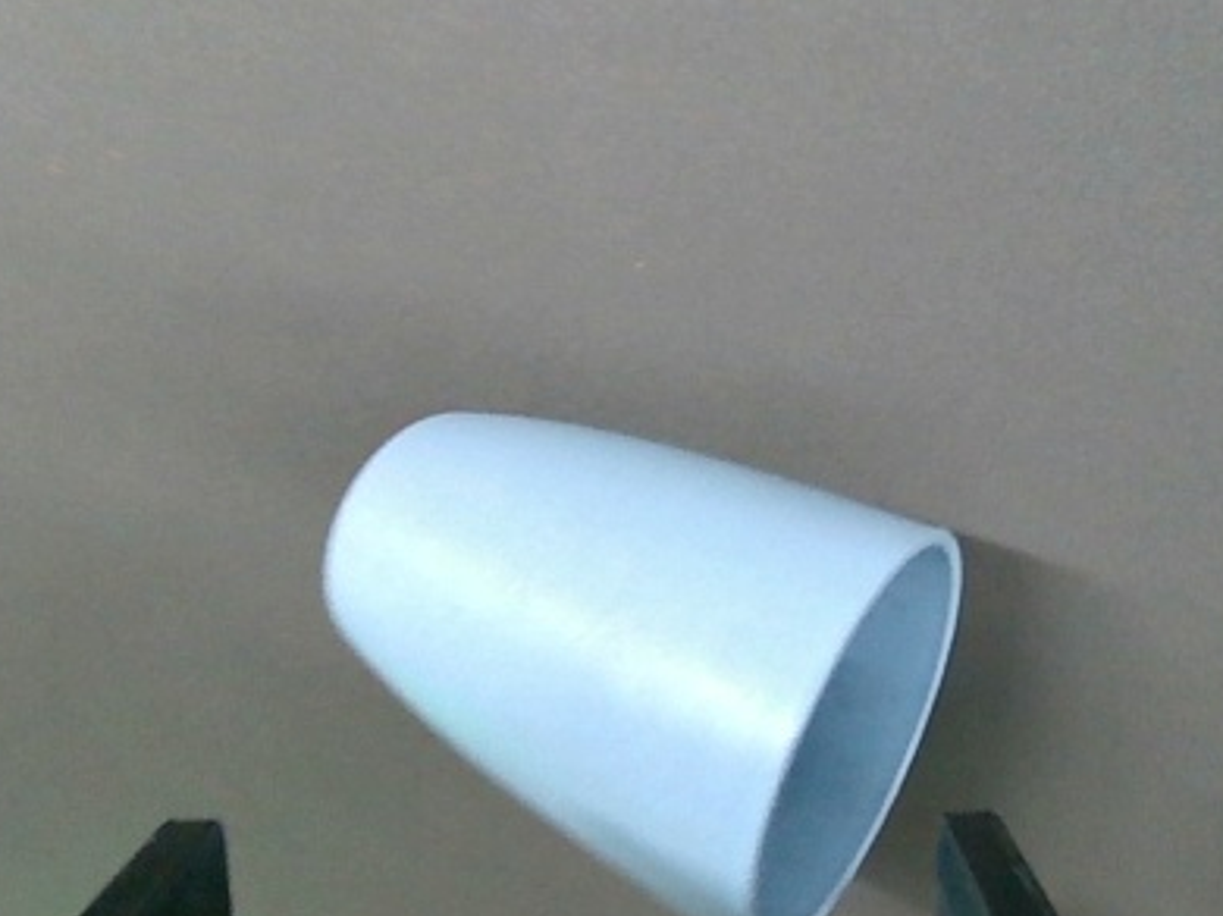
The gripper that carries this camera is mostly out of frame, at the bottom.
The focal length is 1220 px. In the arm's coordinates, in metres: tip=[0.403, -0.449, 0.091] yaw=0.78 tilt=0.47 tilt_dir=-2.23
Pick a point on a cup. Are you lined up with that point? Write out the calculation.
Cup: at (688, 650)
Spot straight below the gripper: (658, 831)
Error right in the image ≈ 0.003 m
Error up in the image ≈ 0.027 m
Image right, in the arm's axes = (cos(yaw), sin(yaw)) = (cos(0.78), sin(0.78)) = (0.711, 0.703)
Image up, in the arm's axes = (-sin(yaw), cos(yaw)) = (-0.703, 0.711)
Move = error right × image right + error up × image up = 0.003 × (0.711, 0.703) + 0.027 × (-0.703, 0.711) = (-0.017, 0.021) m
Goal = tip + move = (0.403, -0.449) + (-0.017, 0.021) = (0.386, -0.428) m
Length of the move = √((-0.017)² + 0.021²) = 0.027 m
Lined up (within 0.02 m)? 0.027 ≥ 0.02, so no
